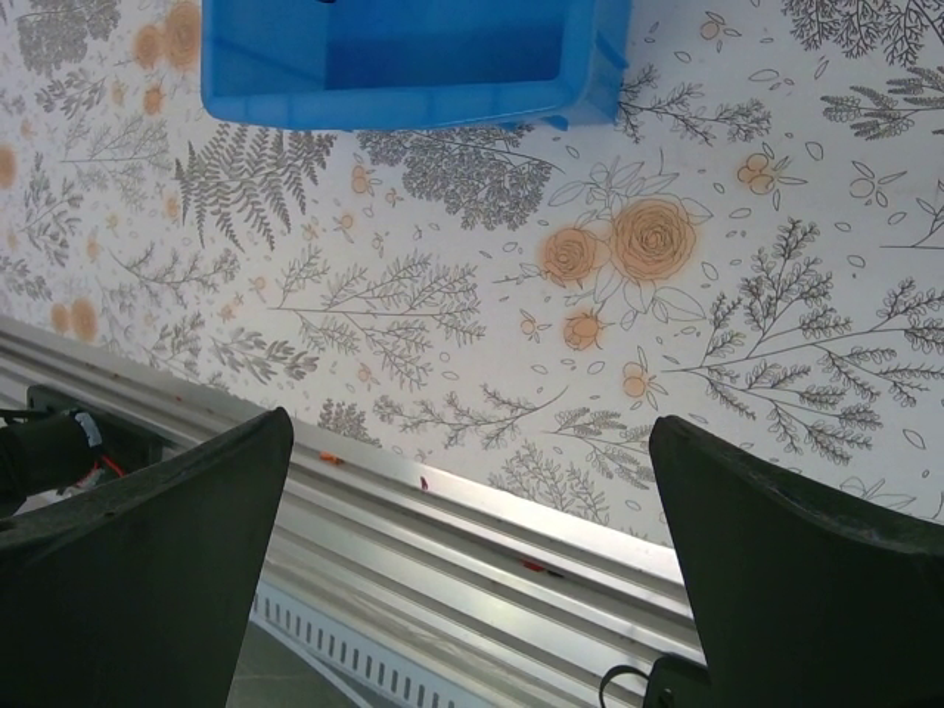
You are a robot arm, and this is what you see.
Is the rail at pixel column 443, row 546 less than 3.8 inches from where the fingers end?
Nope.

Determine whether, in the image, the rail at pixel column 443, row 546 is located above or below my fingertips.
Below.

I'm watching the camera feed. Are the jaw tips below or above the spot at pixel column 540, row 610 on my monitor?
Above.

